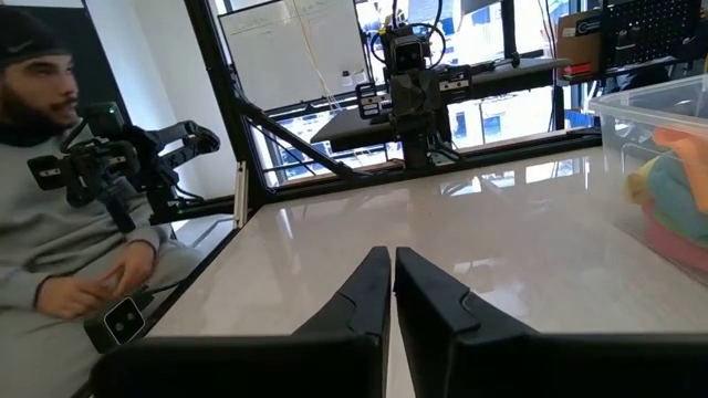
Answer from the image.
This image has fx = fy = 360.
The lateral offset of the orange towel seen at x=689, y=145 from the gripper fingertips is 10.3 inches right.
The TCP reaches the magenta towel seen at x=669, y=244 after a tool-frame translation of 11.4 inches right, 4.2 inches down and 8.4 inches forward.
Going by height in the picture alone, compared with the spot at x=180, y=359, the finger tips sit higher.
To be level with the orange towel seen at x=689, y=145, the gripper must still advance 7.7 inches.
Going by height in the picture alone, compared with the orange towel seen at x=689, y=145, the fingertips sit lower.
